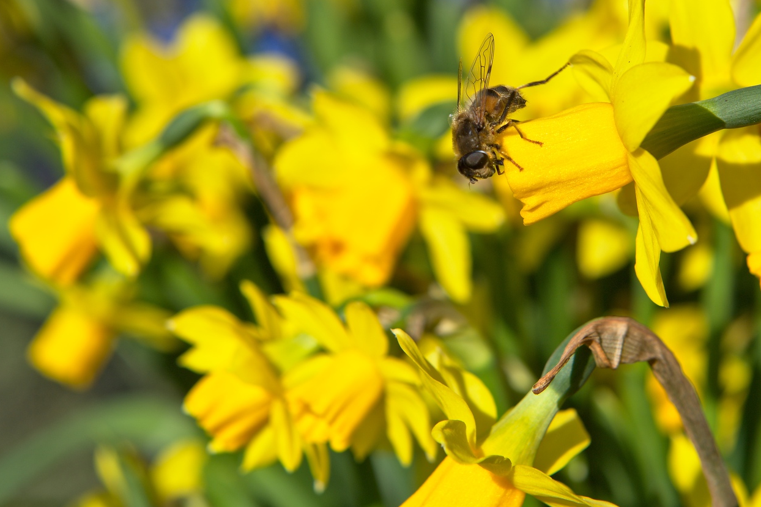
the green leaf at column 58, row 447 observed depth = 195 mm
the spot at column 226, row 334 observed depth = 134 mm
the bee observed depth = 144 mm
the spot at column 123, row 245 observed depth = 154 mm
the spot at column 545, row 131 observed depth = 114 mm
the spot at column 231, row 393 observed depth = 132 mm
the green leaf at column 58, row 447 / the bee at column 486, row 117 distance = 100 mm
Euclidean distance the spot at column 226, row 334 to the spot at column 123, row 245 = 27 mm
